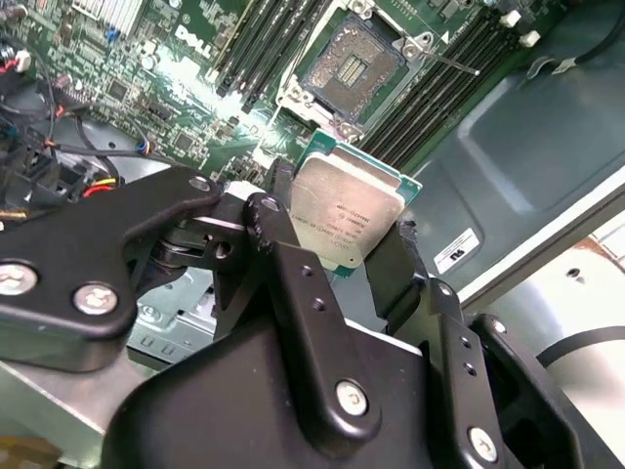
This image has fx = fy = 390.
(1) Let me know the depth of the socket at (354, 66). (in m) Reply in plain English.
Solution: The socket at (354, 66) lies at roughly 0.272 m from the camera.
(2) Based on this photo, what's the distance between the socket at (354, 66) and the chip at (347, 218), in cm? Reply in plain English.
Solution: The estimated distance from the chip at (347, 218) to the socket at (354, 66) is 16.9 cm.
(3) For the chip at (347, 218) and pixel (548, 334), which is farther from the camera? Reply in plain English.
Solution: Between the chip at (347, 218) and pixel (548, 334), the one lying at greater depth is pixel (548, 334).
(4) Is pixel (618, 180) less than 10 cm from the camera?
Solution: no
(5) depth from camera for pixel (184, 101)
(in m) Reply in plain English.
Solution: Relative to the camera, pixel (184, 101) sits at a depth of 0.289 m.
